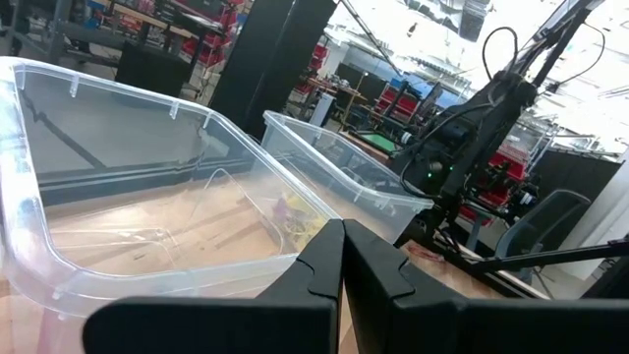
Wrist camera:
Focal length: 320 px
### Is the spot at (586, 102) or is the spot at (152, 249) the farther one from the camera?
spot at (586, 102)

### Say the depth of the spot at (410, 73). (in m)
4.74

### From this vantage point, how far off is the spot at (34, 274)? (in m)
0.14

